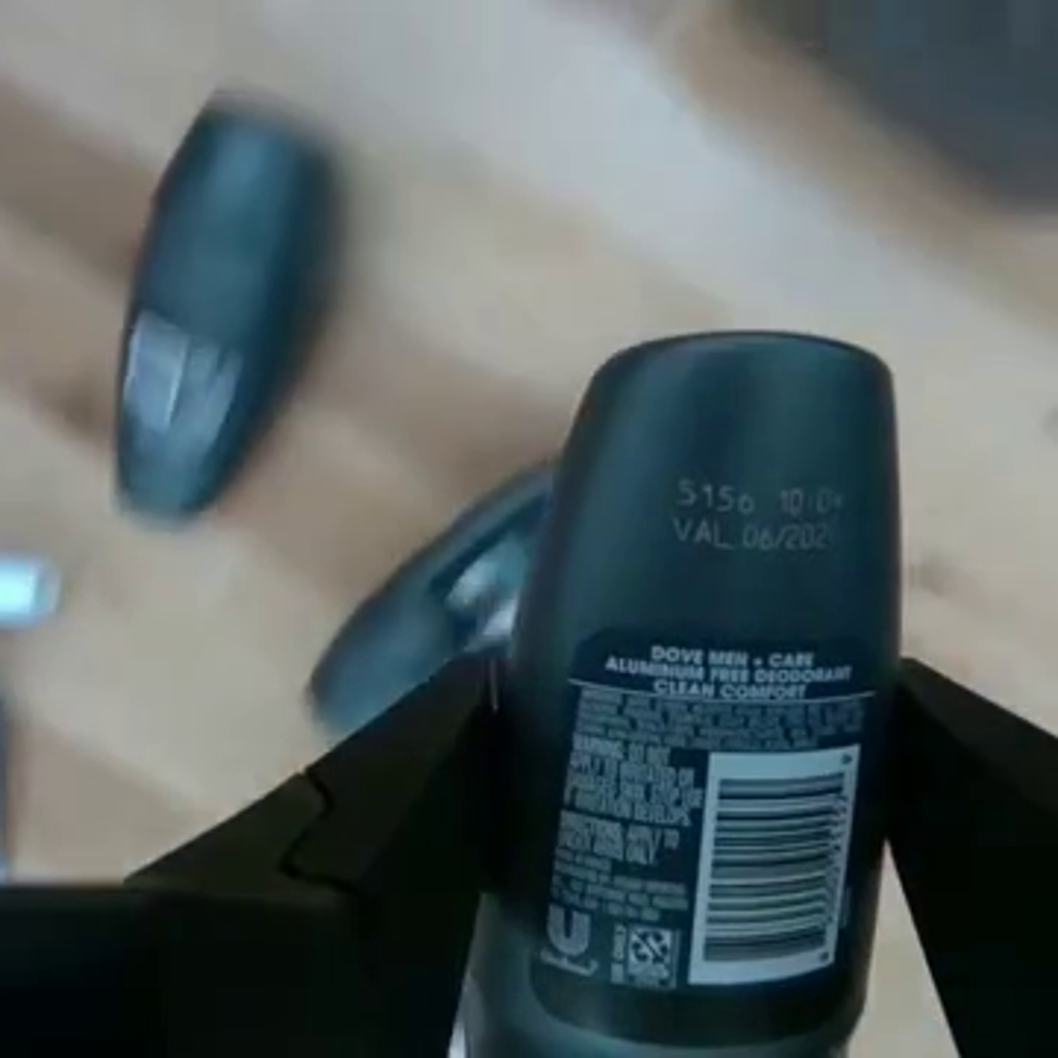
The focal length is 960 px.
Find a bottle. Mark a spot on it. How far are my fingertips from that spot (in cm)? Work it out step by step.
Where the fingertips would meet: pixel (687, 698), depth ≈ 10.9 cm
Bottle: pixel (674, 927), depth ≈ 7.7 cm
Ahead = object depth − fingertip depth = 7.7 − 10.9 = -3.2 cm
Right of the fingertips ≈ -0.4 cm
Down from the fingertips ≈ 1.3 cm
Distance = √(ahead² + right² + down²) = √((-3.2)² + (-0.4)² + 1.3²) = 3.5 cm
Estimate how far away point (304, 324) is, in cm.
25.6
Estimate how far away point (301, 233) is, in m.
0.240
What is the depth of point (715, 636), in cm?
7.8
